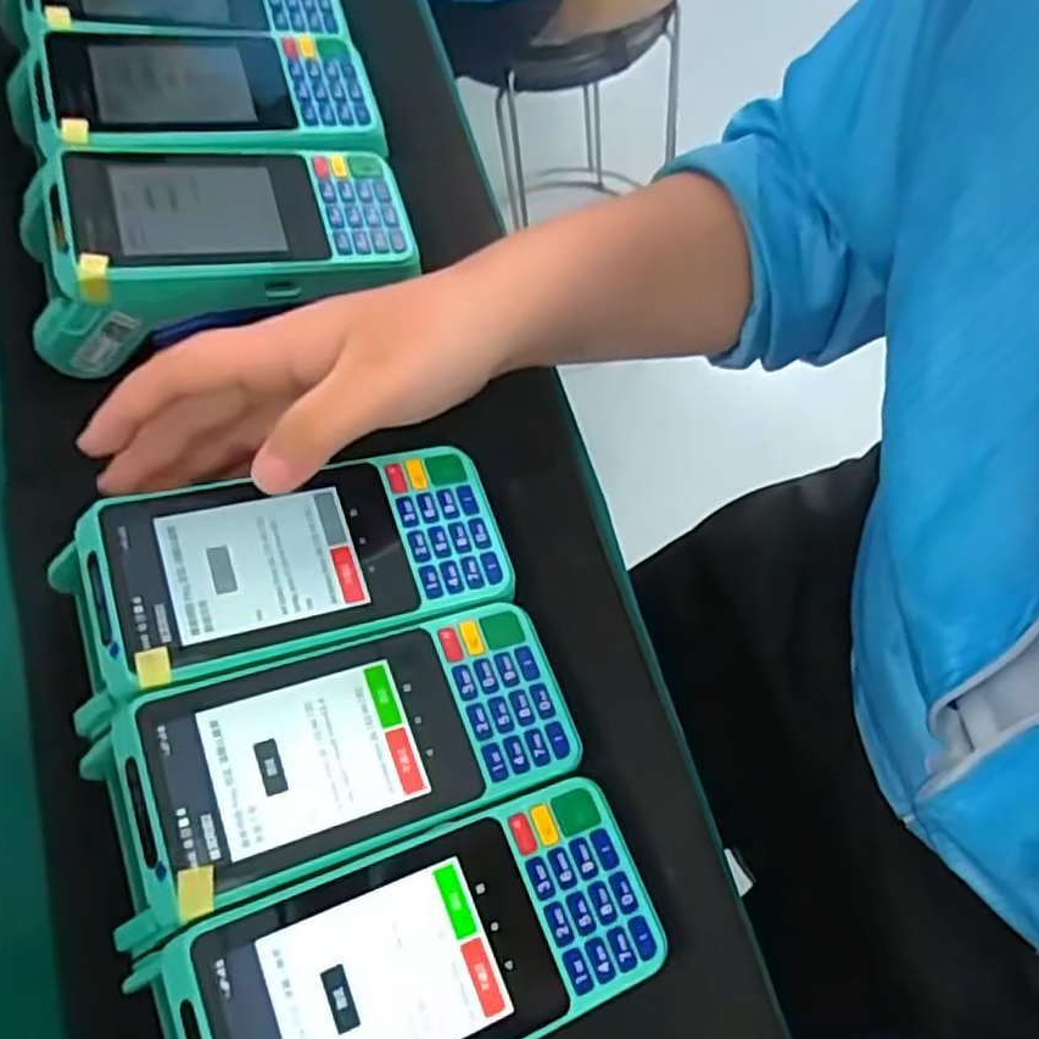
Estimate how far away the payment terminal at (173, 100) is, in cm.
38.3
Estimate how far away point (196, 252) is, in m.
0.34
